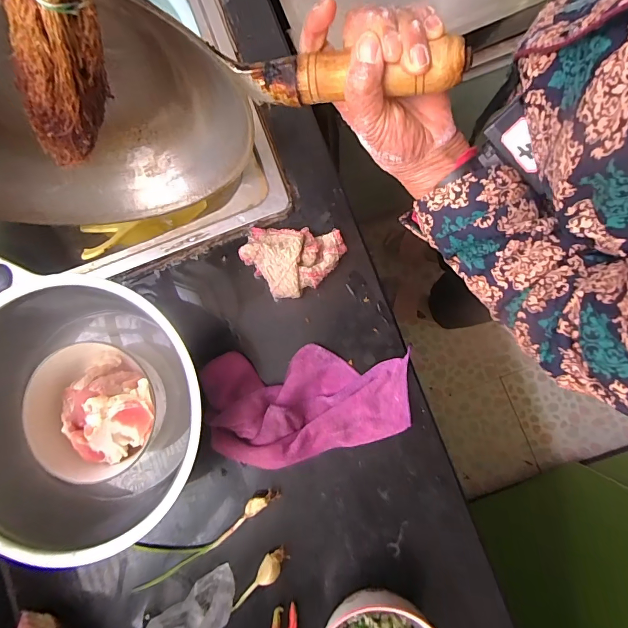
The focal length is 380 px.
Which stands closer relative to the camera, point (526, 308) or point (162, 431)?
point (526, 308)

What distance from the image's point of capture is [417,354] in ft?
4.067

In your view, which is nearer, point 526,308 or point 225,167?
point 526,308

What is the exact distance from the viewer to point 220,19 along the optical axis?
0.473 metres

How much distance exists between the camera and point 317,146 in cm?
46.1

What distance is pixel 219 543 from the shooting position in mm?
429

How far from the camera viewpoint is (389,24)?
231mm

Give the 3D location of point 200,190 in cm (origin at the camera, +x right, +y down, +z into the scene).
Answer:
(-14.1, -15.4, 47.6)

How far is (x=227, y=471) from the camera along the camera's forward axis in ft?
1.454

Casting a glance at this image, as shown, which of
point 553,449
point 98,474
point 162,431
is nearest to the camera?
point 98,474

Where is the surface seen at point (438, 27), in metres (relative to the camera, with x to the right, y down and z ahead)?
(0.077, -0.178, 0.236)

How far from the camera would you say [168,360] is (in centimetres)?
45.9

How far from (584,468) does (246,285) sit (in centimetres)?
107.4

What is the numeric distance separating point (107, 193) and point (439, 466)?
1.709ft

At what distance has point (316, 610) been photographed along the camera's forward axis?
0.419m

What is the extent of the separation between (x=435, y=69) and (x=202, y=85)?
238 millimetres

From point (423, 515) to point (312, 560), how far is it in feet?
0.442

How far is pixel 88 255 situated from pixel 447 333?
1050 mm

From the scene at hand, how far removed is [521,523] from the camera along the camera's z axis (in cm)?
85.7

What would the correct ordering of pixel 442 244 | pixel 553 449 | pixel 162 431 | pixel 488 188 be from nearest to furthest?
pixel 488 188, pixel 442 244, pixel 162 431, pixel 553 449

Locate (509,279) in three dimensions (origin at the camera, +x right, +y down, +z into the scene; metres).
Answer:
(0.153, -0.027, 0.298)

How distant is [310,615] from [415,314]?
973 millimetres

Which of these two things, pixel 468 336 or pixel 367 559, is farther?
pixel 468 336
